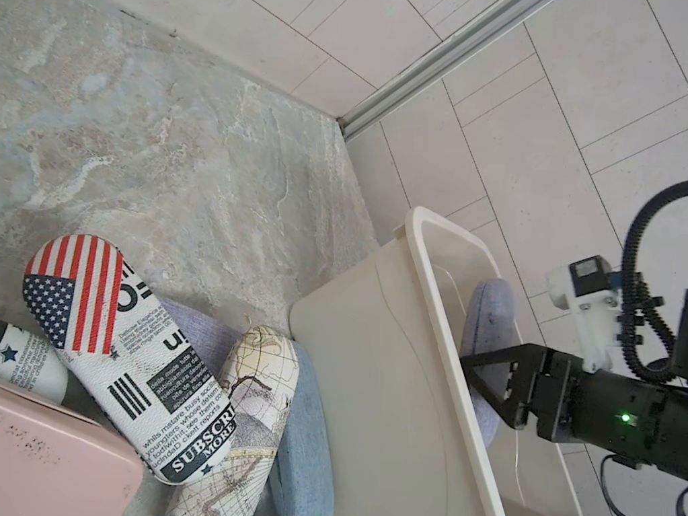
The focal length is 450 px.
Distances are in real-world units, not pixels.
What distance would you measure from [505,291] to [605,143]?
287 millimetres

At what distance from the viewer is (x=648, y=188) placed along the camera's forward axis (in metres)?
0.583

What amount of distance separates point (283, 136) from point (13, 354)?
422mm

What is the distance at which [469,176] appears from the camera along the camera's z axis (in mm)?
702

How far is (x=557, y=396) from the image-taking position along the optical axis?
35.8 cm

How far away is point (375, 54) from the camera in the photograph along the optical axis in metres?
0.671

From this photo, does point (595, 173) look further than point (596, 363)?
Yes

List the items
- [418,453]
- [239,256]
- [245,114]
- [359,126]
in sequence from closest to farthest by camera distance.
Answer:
[418,453], [239,256], [245,114], [359,126]

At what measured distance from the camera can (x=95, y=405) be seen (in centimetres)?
26.1

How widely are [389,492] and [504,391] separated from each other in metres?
0.132

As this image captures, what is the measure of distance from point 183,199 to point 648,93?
56.9cm

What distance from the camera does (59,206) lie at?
0.309 metres

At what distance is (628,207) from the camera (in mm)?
593

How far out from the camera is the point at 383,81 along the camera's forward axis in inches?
28.95

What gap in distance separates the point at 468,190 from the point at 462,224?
50 millimetres

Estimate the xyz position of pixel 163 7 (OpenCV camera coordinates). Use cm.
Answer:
(-19.3, -24.7, 47.4)

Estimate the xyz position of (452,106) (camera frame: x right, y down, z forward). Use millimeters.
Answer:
(165, -218, 718)

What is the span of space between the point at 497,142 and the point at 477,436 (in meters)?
0.469

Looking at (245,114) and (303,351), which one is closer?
(303,351)

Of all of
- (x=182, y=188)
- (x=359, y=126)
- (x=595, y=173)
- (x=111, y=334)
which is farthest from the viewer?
(x=359, y=126)

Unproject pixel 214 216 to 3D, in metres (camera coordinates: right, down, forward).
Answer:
(-0.129, -0.037, 0.433)

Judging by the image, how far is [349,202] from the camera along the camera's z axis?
67.1 cm
